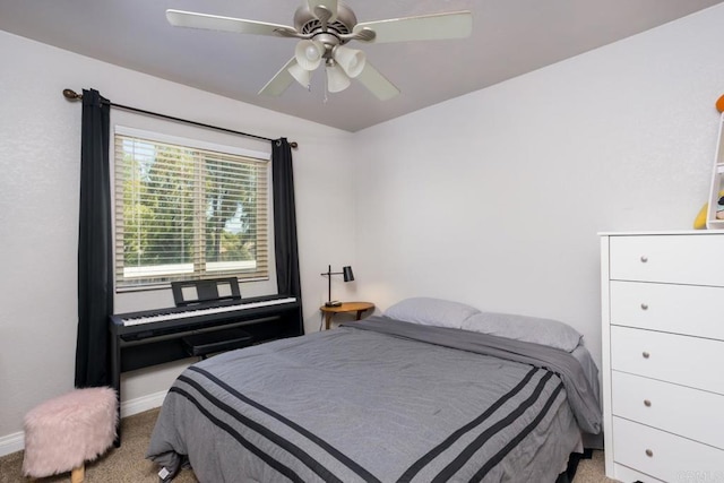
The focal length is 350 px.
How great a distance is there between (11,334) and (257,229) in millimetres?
1818

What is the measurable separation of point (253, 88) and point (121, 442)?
8.99ft

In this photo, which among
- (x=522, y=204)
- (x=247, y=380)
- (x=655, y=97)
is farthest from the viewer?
(x=522, y=204)

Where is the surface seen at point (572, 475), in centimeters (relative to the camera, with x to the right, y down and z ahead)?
(116, 129, 192)

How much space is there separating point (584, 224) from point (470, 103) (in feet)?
4.54

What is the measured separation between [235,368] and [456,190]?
2.30 metres

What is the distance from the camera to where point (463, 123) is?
3090 mm

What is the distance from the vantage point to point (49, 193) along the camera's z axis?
231cm

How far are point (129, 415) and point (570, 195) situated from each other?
11.8 feet

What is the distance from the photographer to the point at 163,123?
110 inches

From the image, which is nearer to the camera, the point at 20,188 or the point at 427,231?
the point at 20,188

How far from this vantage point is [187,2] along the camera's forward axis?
1.85 metres

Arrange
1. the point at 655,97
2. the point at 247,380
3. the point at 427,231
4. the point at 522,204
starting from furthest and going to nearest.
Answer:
the point at 427,231 → the point at 522,204 → the point at 655,97 → the point at 247,380

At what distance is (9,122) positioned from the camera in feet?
7.17

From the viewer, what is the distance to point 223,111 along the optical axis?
312 cm

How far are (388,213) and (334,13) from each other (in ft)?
8.45

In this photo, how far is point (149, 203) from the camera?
9.08 feet

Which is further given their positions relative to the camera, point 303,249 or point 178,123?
point 303,249

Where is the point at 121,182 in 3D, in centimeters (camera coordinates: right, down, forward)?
(-182, -44, 264)

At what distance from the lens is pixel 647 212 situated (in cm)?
216

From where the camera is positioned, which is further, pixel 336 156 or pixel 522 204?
pixel 336 156

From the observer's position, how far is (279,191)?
11.0 feet

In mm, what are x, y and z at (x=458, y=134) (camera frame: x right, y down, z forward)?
(865, -961, 3127)
